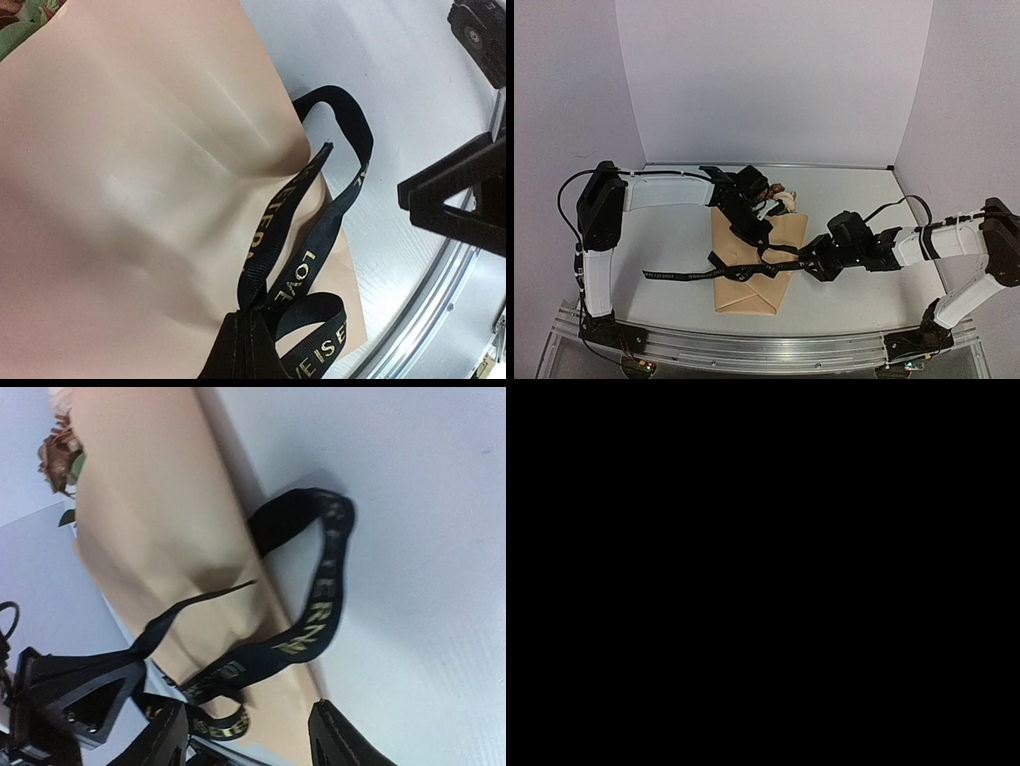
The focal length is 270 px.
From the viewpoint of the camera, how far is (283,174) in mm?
145

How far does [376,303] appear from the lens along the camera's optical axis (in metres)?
0.228

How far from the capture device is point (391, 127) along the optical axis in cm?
21.1

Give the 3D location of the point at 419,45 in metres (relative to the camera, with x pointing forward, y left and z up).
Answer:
(0.222, -0.187, 0.150)

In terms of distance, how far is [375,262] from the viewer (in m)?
0.218

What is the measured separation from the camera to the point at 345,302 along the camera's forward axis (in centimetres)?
17.4

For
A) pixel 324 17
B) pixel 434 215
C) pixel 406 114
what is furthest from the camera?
pixel 406 114

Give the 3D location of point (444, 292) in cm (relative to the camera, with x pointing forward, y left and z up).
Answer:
(25.5, -24.9, -13.5)

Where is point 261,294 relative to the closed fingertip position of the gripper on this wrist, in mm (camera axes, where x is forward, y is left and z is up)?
(2, -5, 10)

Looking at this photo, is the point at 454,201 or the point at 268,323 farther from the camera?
the point at 454,201

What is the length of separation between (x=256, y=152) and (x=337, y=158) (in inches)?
3.27

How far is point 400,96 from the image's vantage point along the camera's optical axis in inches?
8.40

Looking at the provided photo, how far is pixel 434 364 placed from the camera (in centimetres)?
28.6

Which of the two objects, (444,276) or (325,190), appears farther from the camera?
(444,276)

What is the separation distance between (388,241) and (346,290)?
0.079 m

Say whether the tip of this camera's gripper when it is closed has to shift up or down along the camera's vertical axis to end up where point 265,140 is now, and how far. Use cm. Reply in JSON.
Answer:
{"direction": "up", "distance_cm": 7.4}

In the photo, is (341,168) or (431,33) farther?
(431,33)

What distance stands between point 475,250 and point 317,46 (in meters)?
0.346

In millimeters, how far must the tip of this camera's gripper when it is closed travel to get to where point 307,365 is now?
55

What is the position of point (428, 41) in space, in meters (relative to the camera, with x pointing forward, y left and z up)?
(0.229, -0.209, 0.164)

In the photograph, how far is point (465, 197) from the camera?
27.4cm

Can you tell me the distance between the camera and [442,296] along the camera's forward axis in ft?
0.835

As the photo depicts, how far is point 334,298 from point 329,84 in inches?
5.86

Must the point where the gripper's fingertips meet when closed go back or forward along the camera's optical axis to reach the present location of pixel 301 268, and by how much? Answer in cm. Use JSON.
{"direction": "forward", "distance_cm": 5.2}

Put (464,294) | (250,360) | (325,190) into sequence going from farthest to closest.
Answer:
(464,294) → (325,190) → (250,360)

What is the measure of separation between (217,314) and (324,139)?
137 millimetres

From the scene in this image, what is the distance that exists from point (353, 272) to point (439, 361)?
0.344 m
